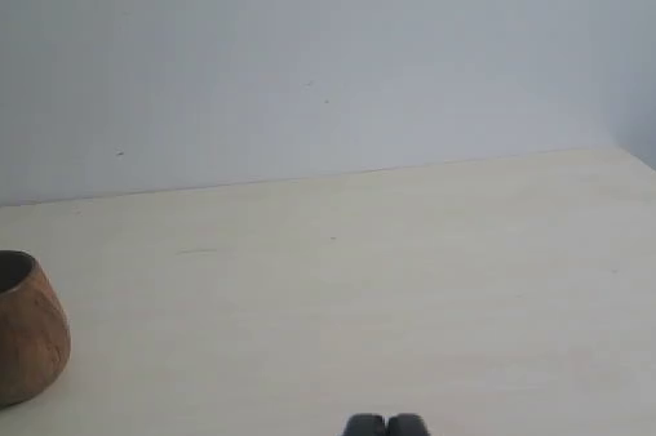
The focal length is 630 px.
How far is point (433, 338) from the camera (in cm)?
42.4
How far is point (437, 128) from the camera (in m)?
0.672
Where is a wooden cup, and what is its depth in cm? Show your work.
Pixel: (13, 329)
Endpoints: (20, 250), (20, 403)
Span in the image = 403 − 250 = 153 px
True span ≈ 9.2 cm
Depth = focal length × true span ÷ span in the image = 630 × 9.2 ÷ 153 = 37.9 cm
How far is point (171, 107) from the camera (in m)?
0.621
